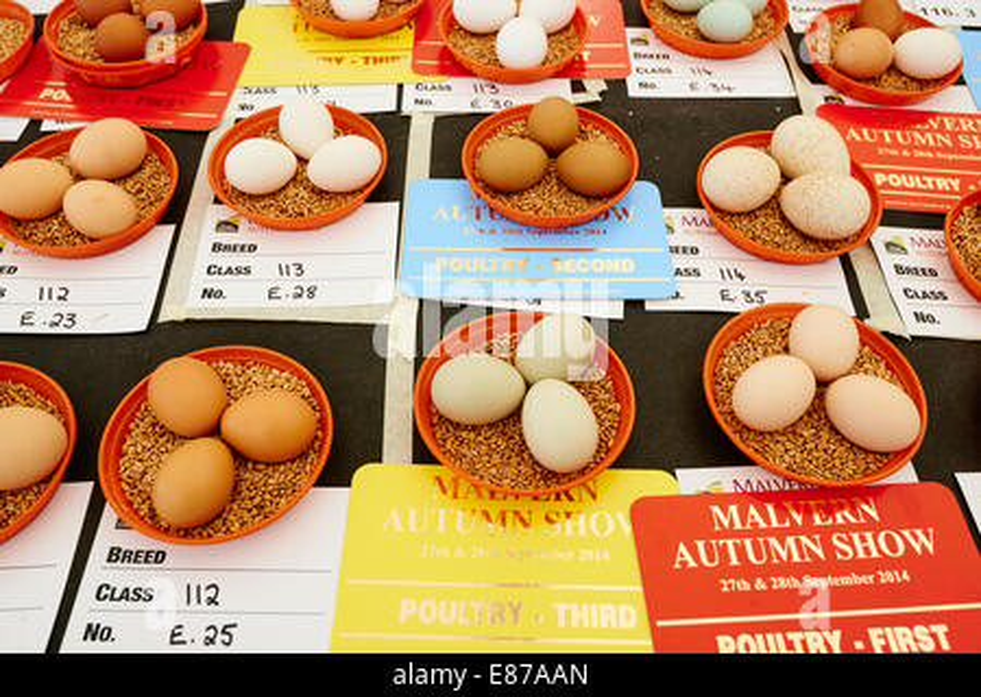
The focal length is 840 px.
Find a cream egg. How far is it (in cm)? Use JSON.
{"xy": [873, 412], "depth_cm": 49.0}
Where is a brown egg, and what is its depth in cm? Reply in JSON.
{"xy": [269, 425], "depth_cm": 47.7}
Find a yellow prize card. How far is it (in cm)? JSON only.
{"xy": [489, 565], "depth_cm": 48.1}
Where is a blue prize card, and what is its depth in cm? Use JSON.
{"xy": [533, 253], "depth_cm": 58.7}
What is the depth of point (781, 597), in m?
0.471
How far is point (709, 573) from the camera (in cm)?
47.8
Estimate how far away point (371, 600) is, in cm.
46.9
